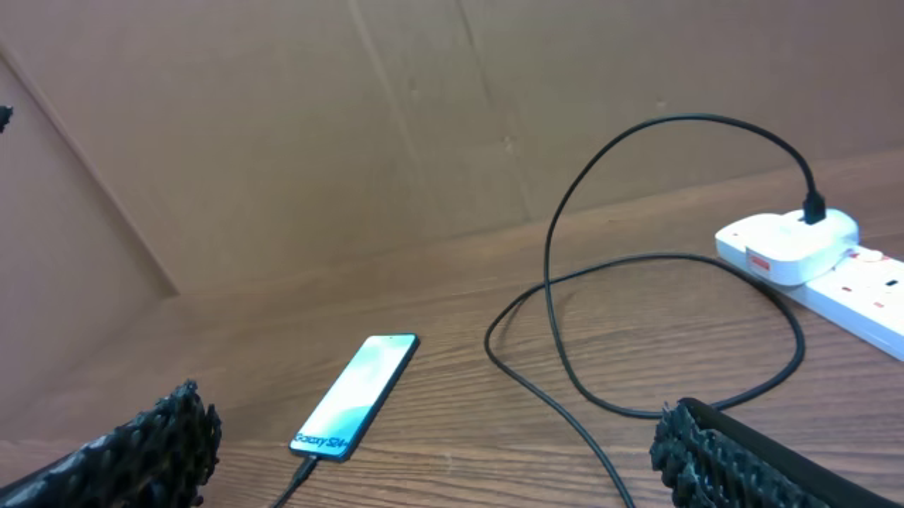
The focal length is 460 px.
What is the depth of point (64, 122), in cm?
85.2
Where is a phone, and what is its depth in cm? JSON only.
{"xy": [331, 432], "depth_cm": 43.0}
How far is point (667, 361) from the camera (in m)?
0.364
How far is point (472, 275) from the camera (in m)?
0.599
